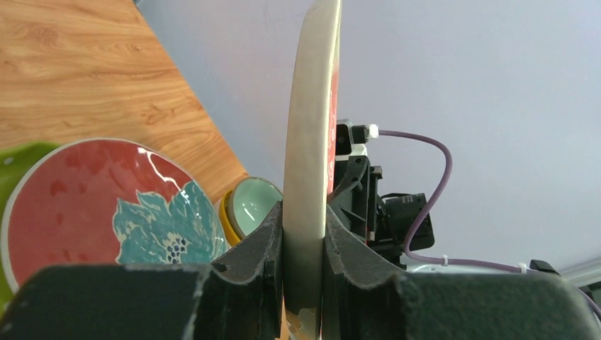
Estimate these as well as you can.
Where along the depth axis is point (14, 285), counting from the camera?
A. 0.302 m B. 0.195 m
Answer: B
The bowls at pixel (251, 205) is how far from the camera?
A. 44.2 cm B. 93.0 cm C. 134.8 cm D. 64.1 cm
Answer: A
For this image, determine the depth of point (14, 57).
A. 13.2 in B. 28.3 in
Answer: A
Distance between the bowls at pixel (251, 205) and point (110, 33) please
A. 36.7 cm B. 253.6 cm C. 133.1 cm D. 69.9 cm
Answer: A
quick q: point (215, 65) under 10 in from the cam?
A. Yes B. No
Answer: B
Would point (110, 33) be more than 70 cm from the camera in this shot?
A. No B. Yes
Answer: A
